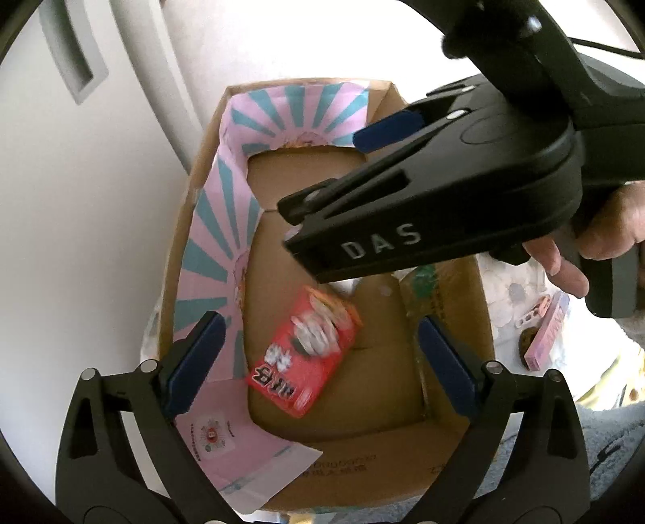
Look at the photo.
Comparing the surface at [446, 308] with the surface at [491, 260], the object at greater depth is the surface at [491, 260].
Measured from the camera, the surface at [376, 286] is 22.8 cm away.
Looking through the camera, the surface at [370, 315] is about 21.8 cm away.
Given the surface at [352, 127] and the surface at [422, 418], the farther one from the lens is the surface at [352, 127].
